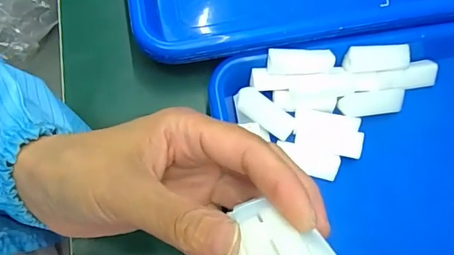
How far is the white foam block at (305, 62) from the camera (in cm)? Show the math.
Endpoints: (266, 62), (335, 62)
Physical size ~ 5.0 cm
Size in the image = 335 - 266 = 69 px
Focal length ~ 450 px
Depth = focal length * physical size / size in the image = 450 * 5.0 / 69 = 32.6 cm
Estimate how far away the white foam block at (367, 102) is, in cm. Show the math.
Endpoints: (337, 107), (403, 99)
Physical size ~ 5.0 cm
Size in the image = sqrt((403 - 337)**2 + (107 - 99)**2) = 66 px
Depth = focal length * physical size / size in the image = 450 * 5.0 / 66 = 34.1 cm
